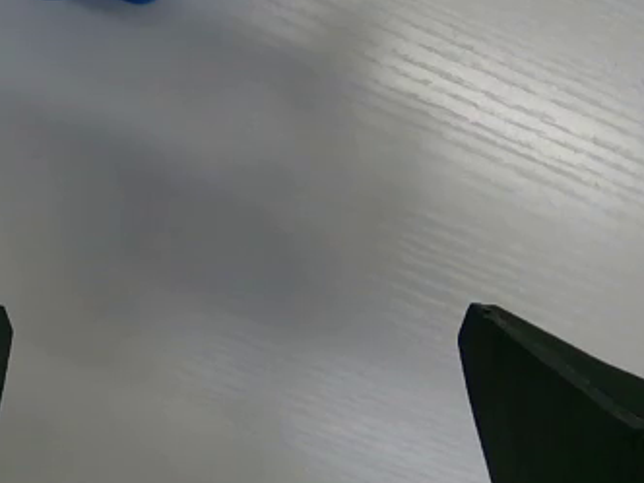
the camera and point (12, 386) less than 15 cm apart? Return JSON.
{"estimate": false}
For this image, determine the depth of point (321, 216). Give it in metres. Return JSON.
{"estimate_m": 0.261}
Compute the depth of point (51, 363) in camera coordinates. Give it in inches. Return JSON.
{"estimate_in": 10.8}
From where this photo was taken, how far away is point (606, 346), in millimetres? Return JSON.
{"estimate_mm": 270}
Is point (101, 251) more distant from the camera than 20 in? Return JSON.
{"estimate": false}
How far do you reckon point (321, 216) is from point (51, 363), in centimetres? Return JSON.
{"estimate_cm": 11.3}
